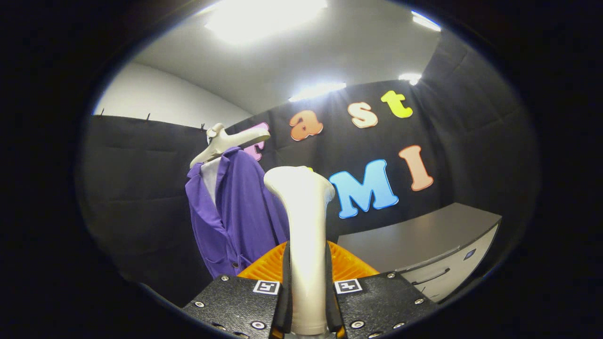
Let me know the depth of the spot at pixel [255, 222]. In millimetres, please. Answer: Around 354 millimetres.
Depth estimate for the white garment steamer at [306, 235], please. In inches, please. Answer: It's roughly 4.7 inches from the lens.
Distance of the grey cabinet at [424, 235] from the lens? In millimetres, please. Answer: The grey cabinet at [424, 235] sits about 324 millimetres away.
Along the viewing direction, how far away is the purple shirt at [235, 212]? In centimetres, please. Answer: Maybe 36.2 centimetres.
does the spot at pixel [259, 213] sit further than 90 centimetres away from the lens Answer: no
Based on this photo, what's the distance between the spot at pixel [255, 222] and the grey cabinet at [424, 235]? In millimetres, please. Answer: I get 480 millimetres.
